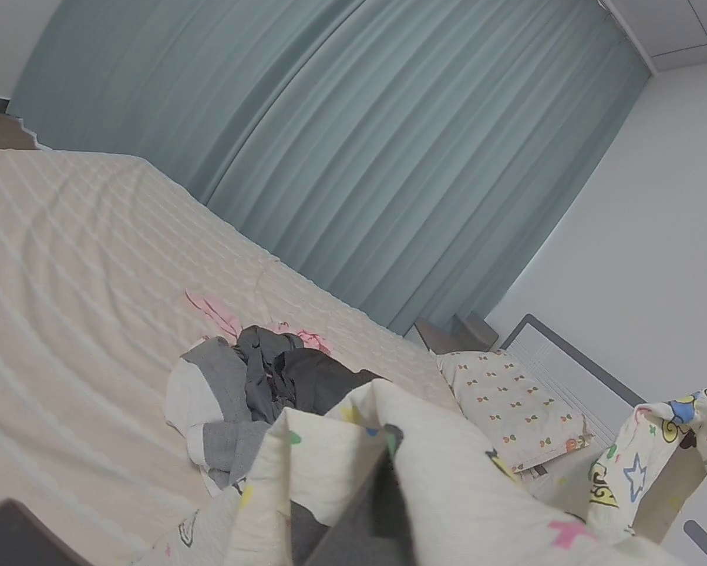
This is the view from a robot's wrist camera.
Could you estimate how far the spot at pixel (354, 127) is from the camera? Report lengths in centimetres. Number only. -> 138.3
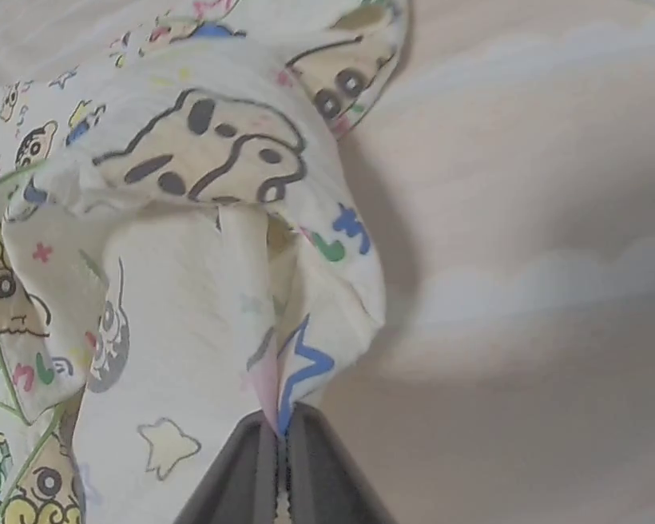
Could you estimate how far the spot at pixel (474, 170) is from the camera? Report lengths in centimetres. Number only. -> 12.4
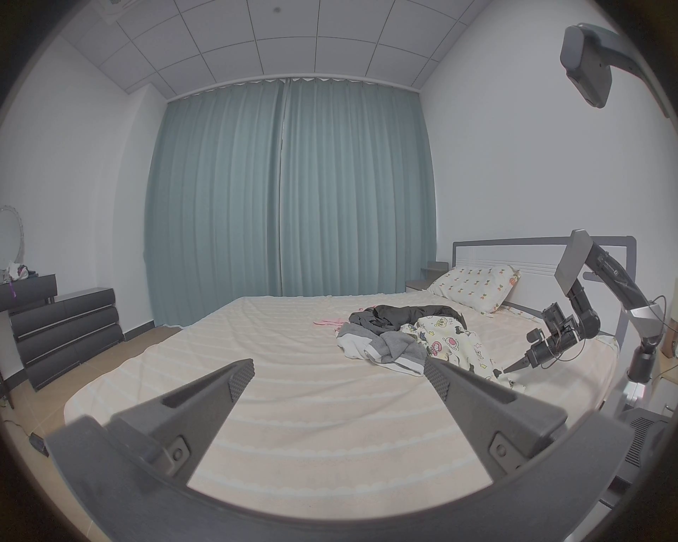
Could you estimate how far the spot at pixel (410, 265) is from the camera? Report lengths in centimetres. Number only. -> 193.9
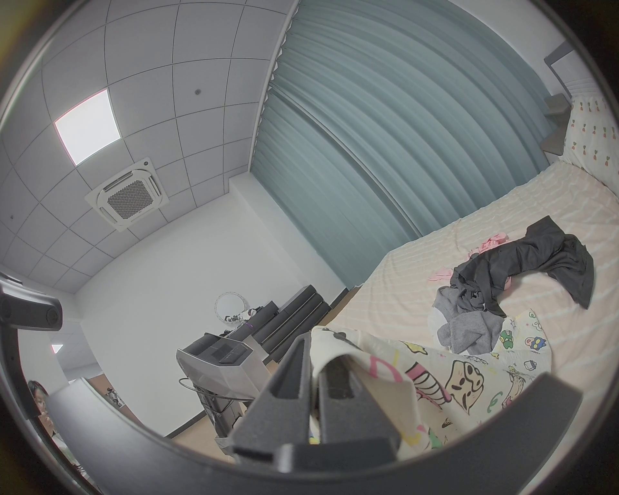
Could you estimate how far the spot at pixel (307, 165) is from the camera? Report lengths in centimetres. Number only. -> 198.8
